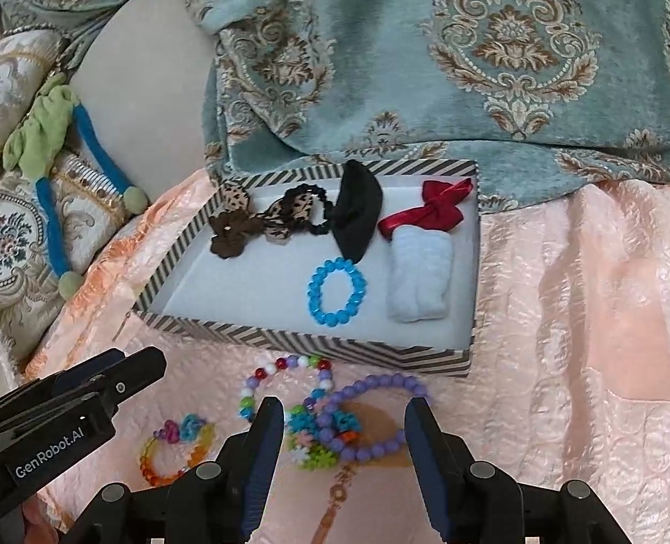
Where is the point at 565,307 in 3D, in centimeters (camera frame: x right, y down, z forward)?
(16.6, 1.9, 19.8)

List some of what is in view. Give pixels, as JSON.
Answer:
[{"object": "purple bead bracelet", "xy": [378, 417]}]

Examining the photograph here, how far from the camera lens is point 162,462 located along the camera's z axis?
0.211 m

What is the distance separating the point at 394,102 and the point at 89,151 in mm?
760

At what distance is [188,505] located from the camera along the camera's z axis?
5.5 cm

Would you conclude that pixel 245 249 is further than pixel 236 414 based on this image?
Yes

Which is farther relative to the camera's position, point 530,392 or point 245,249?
point 245,249

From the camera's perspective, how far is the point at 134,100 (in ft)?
1.842

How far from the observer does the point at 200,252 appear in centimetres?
39.9

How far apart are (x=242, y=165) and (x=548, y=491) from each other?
509 mm

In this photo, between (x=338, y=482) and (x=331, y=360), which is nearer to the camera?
(x=338, y=482)

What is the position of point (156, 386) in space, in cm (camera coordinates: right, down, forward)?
(-17.1, 10.4, 27.1)

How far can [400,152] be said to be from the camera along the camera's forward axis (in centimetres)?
38.5

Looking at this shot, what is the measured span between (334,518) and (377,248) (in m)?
0.228

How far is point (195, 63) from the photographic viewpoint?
1.568 feet

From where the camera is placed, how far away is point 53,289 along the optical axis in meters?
0.524

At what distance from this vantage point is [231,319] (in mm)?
303

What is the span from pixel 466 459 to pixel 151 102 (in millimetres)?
761
